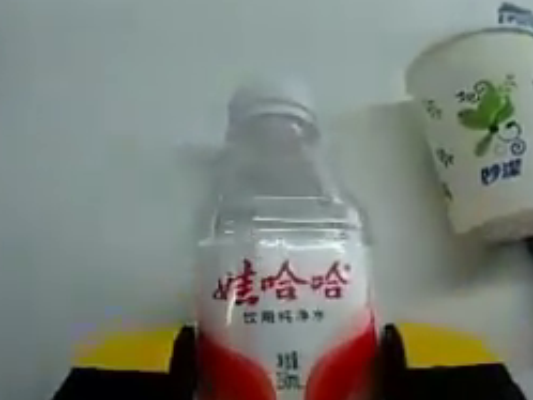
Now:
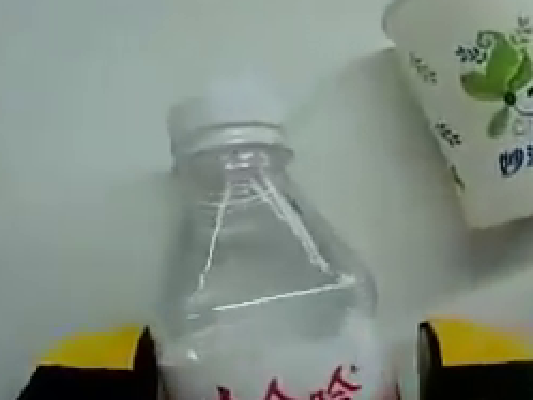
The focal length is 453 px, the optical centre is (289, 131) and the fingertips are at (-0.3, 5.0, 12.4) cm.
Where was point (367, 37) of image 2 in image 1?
[389, 88]
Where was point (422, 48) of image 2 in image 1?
[433, 93]
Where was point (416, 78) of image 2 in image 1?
[425, 117]
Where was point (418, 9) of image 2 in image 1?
[433, 67]
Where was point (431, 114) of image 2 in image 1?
[433, 143]
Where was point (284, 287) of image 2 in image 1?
[302, 203]
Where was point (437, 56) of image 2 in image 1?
[444, 98]
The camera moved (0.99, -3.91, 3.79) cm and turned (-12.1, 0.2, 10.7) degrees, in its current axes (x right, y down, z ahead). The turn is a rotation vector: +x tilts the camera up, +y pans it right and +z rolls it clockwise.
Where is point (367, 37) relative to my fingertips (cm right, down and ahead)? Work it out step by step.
Match in image 1: (389, 88)
Lens distortion: small
Without the rotation = (389, 88) rotated by (12.1, -0.2, -10.7) degrees = (373, -30)
Disparity in y = -30 − 37 = -67 px
Pixels from centre = -30 − 131 = -161 px
Depth = (focal length × move down − pixels from centre × move ahead) / disparity = (453 × (-3.91) − (-161) × 3.79) / (-67) = (-1771.23 − (-610.19)) / (-67) = -1161.04 / (-67) = 17.3 cm
Right of the camera = (x − centre x) × depth / focal length = (367 − 289) × 17.3 / 453 = 3.0 cm
Down from the camera = (y − centre y) × depth / focal length = (37 − 131) × 17.3 / 453 = -3.6 cm
Offset = (right, down, depth) − fingertips = (3.0, -3.6, 17.3) − (-0.3, 5.0, 12.4) = (3.3, -8.6, 4.9) cm
Between the fingers? no
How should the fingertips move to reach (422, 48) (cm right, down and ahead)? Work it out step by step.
Match in image 1: (433, 93)
Lens distortion: small
Without the rotation = (433, 93) rotated by (12.1, -0.2, -10.7) degrees = (419, -34)
Disparity in y = -34 − 48 = -82 px
Pixels from centre = -34 − 131 = -165 px
Depth = (focal length × move down − pixels from centre × move ahead) / disparity = (453 × (-3.91) − (-165) × 3.79) / (-82) = (-1771.23 − (-625.35)) / (-82) = -1145.88 / (-82) = 14.0 cm
Right of the camera ≈ 4.3 cm
Down from the camera ≈ -2.7 cm
Offset = (right, down, depth) − fingertips = (4.3, -2.7, 14.0) − (-0.3, 5.0, 12.4) = (4.6, -7.7, 1.6) cm
Between the fingers? no
